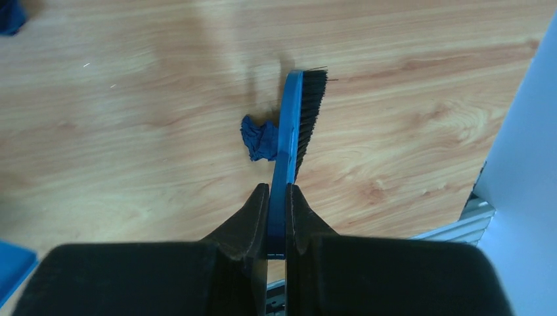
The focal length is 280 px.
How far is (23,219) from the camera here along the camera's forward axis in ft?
0.70

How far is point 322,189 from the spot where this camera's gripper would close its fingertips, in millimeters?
154

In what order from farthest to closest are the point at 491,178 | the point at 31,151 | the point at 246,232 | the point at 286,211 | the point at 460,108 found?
the point at 491,178 > the point at 460,108 > the point at 31,151 > the point at 286,211 > the point at 246,232

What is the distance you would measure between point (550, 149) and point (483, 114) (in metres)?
0.12

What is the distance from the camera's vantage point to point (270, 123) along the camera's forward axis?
224 millimetres

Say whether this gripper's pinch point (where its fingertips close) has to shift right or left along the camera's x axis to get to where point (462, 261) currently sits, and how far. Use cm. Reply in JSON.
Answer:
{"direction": "right", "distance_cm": 2.7}

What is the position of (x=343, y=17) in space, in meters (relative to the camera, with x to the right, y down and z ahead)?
(0.049, -0.099, 0.200)

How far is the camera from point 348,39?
0.21 m

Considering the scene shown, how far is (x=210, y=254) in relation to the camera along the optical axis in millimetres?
34

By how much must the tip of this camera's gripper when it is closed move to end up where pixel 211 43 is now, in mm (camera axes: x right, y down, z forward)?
(-36, -92, 35)

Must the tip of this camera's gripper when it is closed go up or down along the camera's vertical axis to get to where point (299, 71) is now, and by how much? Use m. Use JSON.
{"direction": "up", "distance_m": 0.077}

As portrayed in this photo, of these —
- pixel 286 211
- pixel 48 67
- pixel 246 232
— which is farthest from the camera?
pixel 48 67

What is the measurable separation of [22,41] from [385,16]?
0.23 m

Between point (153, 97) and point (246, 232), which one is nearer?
point (246, 232)

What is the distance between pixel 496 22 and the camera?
24.2 centimetres

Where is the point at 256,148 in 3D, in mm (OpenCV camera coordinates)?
(-16, -7, 231)

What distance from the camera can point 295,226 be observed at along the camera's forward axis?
0.09 meters

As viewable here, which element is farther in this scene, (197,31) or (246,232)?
(197,31)

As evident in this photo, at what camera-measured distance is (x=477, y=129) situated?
314mm

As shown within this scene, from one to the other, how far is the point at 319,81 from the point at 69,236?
242 mm

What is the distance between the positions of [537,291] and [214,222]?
0.47 m

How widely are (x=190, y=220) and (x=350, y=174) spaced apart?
16.5 cm

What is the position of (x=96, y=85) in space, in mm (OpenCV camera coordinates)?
(-114, -45, 177)

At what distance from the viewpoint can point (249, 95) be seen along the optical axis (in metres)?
0.21

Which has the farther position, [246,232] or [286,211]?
[286,211]

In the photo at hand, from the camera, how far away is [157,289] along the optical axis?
0.03 m
